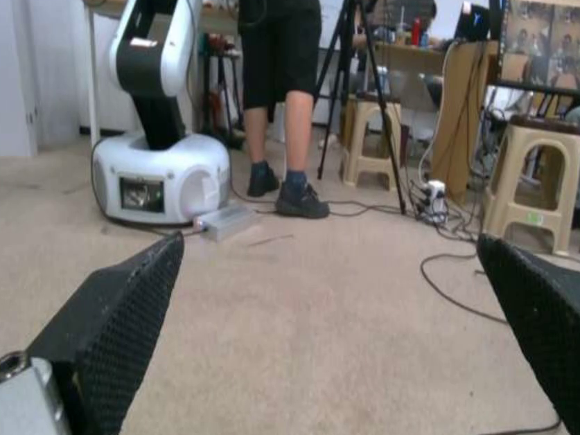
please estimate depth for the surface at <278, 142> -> ~2.180 m
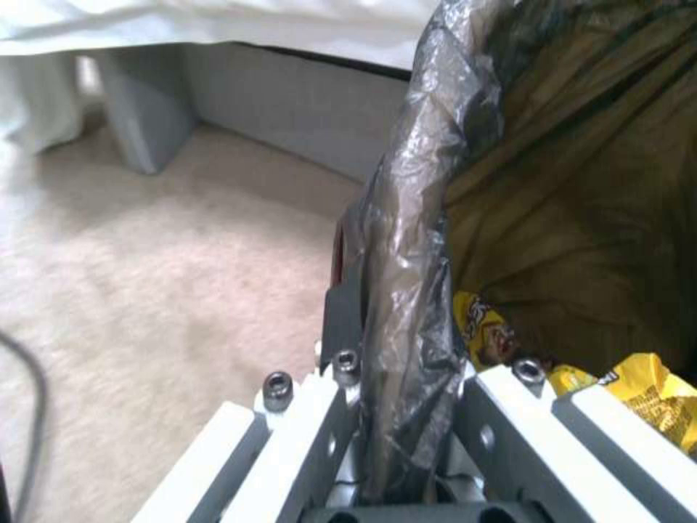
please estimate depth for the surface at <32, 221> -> ~0.528 m
